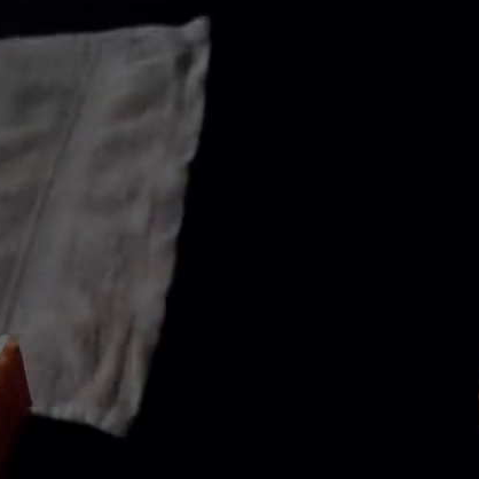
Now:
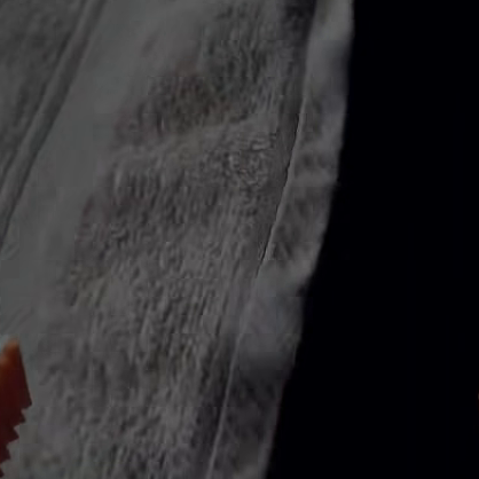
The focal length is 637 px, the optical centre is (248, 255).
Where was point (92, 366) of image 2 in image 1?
[99, 207]
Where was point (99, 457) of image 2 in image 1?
[103, 241]
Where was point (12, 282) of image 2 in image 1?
[61, 183]
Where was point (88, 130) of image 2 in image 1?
[92, 122]
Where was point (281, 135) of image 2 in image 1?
[176, 113]
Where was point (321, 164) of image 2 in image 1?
[194, 121]
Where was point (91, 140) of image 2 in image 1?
[93, 126]
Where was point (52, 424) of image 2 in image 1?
[82, 233]
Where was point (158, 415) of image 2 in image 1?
[129, 220]
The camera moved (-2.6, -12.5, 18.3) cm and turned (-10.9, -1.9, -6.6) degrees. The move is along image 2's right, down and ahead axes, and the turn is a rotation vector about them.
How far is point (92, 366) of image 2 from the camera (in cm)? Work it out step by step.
Same point in image 1: (99, 207)
Lens distortion: too large to triangulate
Depth ≈ 14.7 cm
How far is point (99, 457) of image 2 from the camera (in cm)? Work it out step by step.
Same point in image 1: (103, 241)
Lens distortion: too large to triangulate
Depth ≈ 13.9 cm
